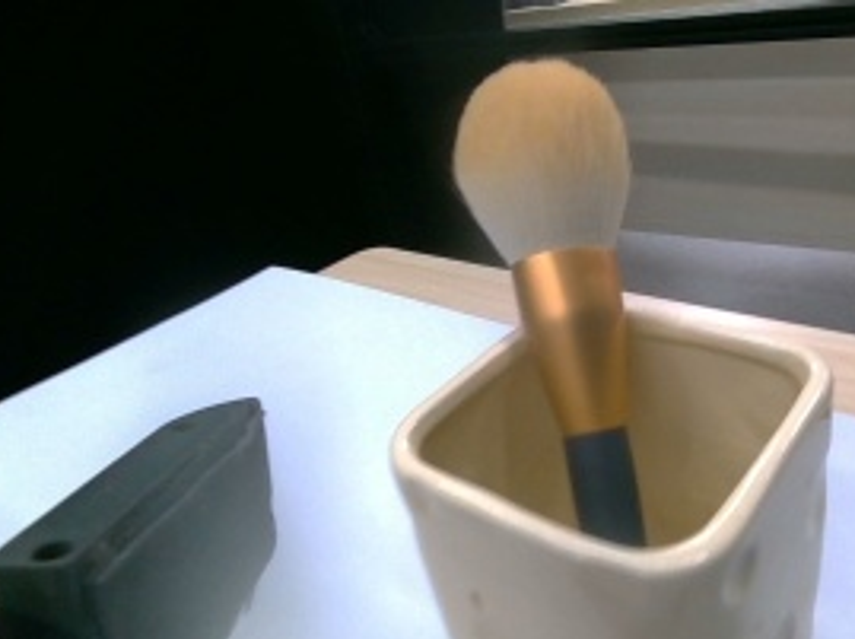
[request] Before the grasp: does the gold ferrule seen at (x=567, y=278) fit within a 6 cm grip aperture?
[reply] yes
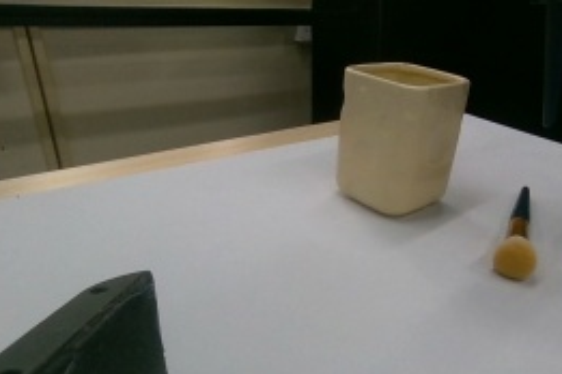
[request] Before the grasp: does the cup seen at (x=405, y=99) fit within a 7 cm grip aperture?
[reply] no
